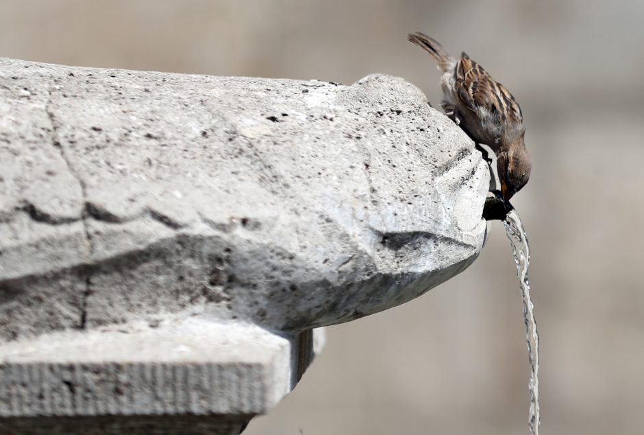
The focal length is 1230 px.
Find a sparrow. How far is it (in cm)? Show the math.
Pixel: (482, 113)
Opposite edges: (419, 32), (526, 182)
Apparent span = √((526 - 419)² + (182 - 32)²) = 184 px
Real span ≈ 14.0 cm
Distance = focal length × real span / apparent span = 1230 × 14.0 / 184 = 93.6 cm
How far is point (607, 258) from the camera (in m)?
1.197
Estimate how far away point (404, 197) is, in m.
0.610
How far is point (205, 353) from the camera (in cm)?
56.9
